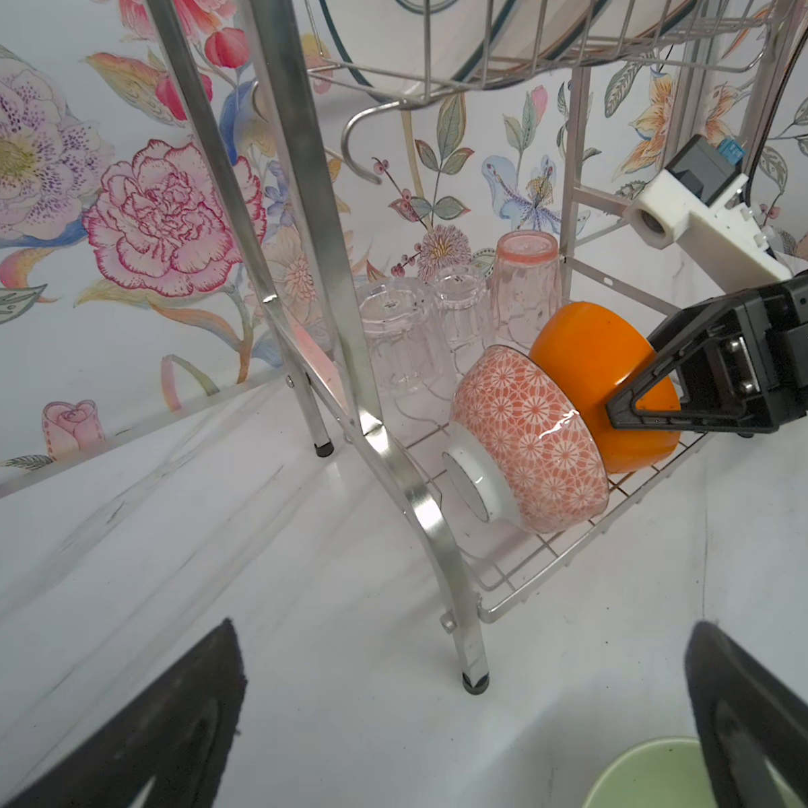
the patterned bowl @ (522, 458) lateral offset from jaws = 1.3 inches right
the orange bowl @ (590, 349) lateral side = right
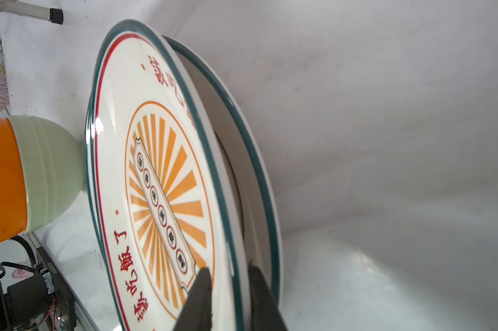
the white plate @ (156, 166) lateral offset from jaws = 1.6 inches left
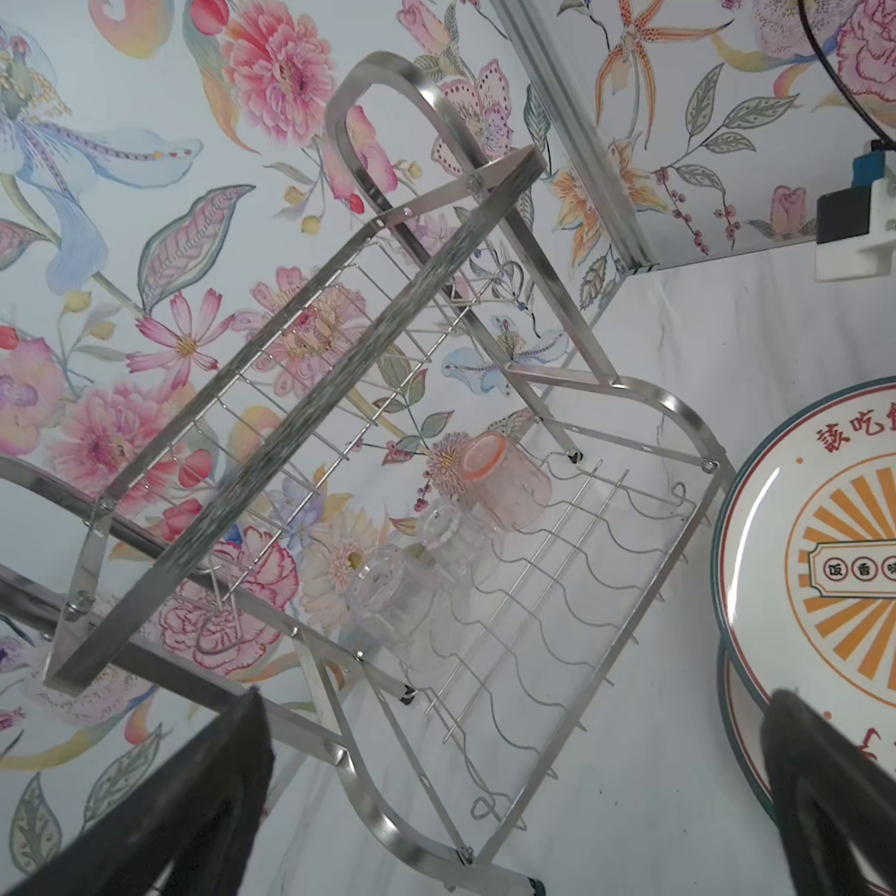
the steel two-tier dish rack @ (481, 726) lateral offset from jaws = 1.1 inches left
